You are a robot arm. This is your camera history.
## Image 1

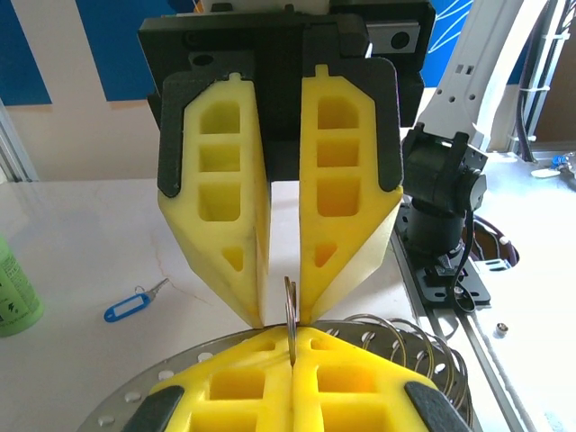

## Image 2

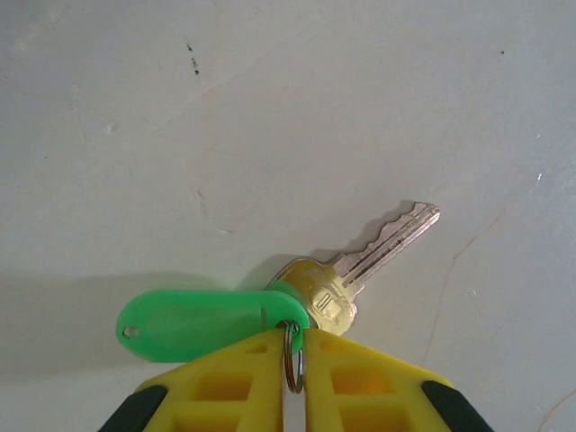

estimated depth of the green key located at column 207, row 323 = 9.0 cm
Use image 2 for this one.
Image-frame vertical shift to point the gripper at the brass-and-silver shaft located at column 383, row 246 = up
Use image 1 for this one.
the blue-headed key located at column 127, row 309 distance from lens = 38.3 cm
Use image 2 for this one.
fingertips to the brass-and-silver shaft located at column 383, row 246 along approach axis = 1.4 cm
